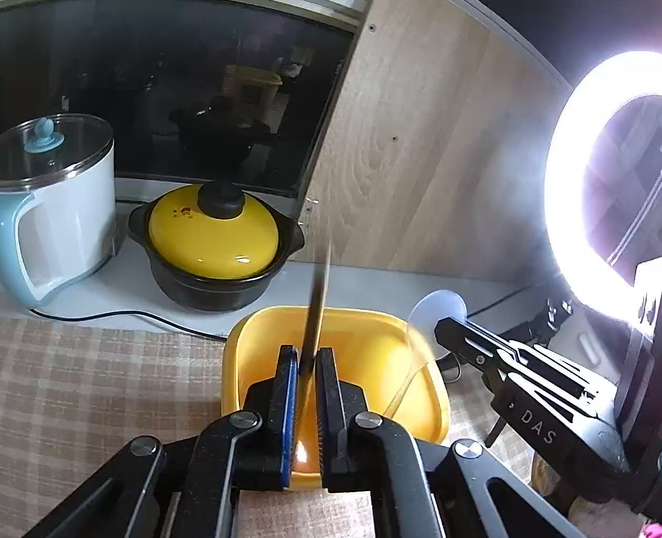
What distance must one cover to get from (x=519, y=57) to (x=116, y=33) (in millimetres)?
543

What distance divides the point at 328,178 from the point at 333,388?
331mm

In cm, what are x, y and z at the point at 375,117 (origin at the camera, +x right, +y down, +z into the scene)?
(5.6, -17.9, 35.5)

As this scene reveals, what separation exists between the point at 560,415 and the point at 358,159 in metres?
0.35

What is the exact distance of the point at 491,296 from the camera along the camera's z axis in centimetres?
60.5

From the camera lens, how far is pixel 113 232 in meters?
0.32

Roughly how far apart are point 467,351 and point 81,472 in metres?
0.30

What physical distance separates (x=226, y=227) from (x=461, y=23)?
1.227 feet

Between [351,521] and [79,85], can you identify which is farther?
[79,85]

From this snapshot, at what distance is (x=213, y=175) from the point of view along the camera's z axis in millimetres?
470

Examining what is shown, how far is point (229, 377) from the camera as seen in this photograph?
0.16 metres

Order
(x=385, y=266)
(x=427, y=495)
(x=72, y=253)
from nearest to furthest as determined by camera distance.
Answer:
1. (x=427, y=495)
2. (x=72, y=253)
3. (x=385, y=266)

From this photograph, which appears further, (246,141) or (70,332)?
(246,141)

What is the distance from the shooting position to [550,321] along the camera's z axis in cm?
27.5

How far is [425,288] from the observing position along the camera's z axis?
0.53 meters

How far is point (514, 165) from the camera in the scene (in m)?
0.46

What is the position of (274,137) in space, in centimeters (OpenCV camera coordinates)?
(-8.2, -19.5, 45.0)

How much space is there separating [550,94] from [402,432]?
1.861 feet

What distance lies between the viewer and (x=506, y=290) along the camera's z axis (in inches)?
25.51

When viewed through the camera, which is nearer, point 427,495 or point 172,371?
point 427,495

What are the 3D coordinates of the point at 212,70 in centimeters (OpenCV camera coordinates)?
(-15.0, -26.3, 34.9)

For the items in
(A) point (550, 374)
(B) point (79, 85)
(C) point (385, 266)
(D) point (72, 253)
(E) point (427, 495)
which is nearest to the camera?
(E) point (427, 495)

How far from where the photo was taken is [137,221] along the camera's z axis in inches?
11.47
